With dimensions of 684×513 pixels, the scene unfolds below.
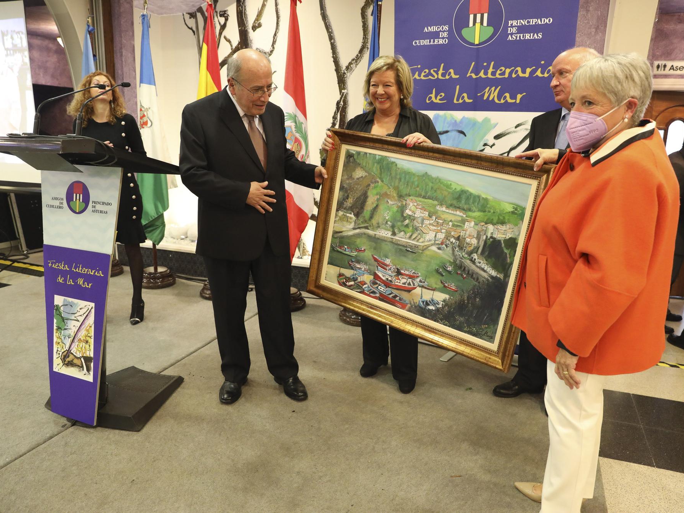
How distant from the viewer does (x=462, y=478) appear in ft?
6.70

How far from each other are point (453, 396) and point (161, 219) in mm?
3136

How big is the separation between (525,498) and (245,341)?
61.5 inches

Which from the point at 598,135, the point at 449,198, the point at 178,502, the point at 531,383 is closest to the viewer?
the point at 598,135

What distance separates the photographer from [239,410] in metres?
2.53

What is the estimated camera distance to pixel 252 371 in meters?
2.96

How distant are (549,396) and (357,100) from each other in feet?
11.2

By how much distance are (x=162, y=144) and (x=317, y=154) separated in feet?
4.94

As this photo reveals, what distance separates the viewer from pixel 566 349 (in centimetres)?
142

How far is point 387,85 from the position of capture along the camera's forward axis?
242 centimetres

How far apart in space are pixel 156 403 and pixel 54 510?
720mm

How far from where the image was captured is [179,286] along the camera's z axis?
464 centimetres

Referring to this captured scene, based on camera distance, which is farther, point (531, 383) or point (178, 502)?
point (531, 383)

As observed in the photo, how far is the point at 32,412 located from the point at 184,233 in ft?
9.66

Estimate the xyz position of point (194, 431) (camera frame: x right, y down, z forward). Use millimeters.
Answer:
(-719, 852, 2337)

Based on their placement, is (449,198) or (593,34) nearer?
(449,198)

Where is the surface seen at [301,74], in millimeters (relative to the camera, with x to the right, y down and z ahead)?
(-321, -1452, 3811)

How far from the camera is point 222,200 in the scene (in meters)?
2.23

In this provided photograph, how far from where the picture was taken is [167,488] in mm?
1952

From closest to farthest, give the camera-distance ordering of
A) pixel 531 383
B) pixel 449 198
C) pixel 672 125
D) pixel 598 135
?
pixel 598 135 < pixel 449 198 < pixel 531 383 < pixel 672 125

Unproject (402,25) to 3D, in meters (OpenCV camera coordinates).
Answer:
(0.42, -1.61, 3.33)

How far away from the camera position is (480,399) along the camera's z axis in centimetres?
270

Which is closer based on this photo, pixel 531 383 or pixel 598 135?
pixel 598 135
